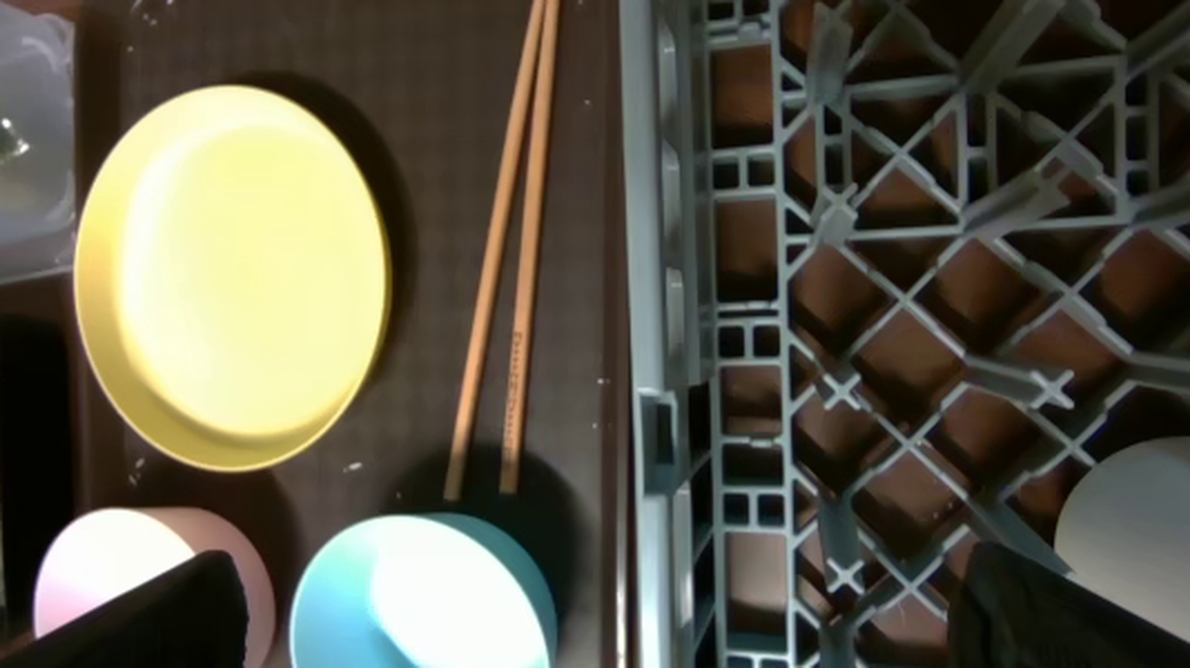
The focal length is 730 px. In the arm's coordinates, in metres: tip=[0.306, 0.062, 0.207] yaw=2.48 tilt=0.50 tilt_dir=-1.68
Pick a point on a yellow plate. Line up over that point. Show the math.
Yellow plate: at (232, 254)
Spot straight below the gripper: (729, 430)
Gap right in the picture ≈ -0.249 m
Gap up in the picture ≈ 0.079 m
Picture right, in the arm's axes = (cos(yaw), sin(yaw)) = (cos(2.48), sin(2.48)) = (-0.789, 0.614)
Picture up, in the arm's axes = (-sin(yaw), cos(yaw)) = (-0.614, -0.789)
Move = gap right * picture right + gap up * picture up = -0.249 * (-0.789, 0.614) + 0.079 * (-0.614, -0.789) = (0.148, -0.215) m
Target = tip + move = (0.306, 0.062) + (0.148, -0.215) = (0.454, -0.153) m
Length of the move = sqrt(0.148^2 + (-0.215)^2) = 0.261 m
Lined up before the move (within 0.02 m)? 0.261 >= 0.02, so no
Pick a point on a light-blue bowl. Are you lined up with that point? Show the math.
Light-blue bowl: at (422, 611)
Spot straight below the gripper: (729, 430)
Gap right in the picture ≈ -0.143 m
Gap up in the picture ≈ -0.092 m
Picture right, in the arm's axes = (cos(yaw), sin(yaw)) = (cos(2.48), sin(2.48)) = (-0.789, 0.614)
Picture up, in the arm's axes = (-sin(yaw), cos(yaw)) = (-0.614, -0.789)
Move = gap right * picture right + gap up * picture up = -0.143 * (-0.789, 0.614) + (-0.092) * (-0.614, -0.789) = (0.169, -0.015) m
Target = tip + move = (0.306, 0.062) + (0.169, -0.015) = (0.475, 0.047) m
Length of the move = sqrt(0.169^2 + (-0.015)^2) = 0.170 m
Lined up (within 0.02 m)? 0.170 >= 0.02, so no
